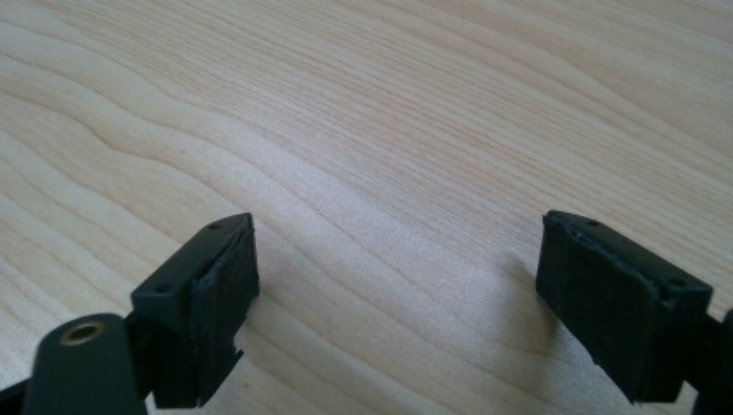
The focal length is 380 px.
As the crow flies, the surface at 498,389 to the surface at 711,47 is 163 mm.
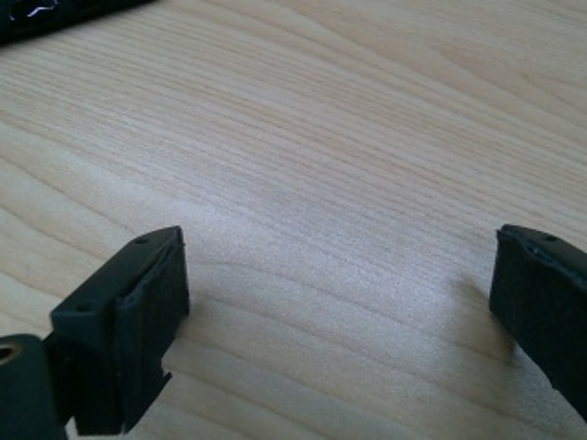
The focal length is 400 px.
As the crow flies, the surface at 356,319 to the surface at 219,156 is 66 mm.
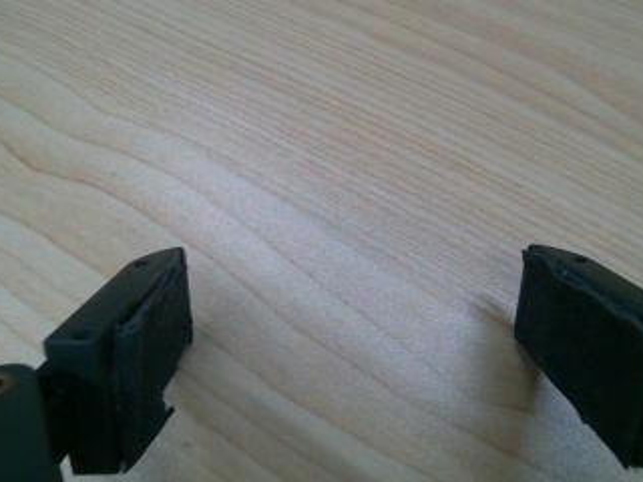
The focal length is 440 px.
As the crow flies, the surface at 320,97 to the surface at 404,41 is 41 mm.
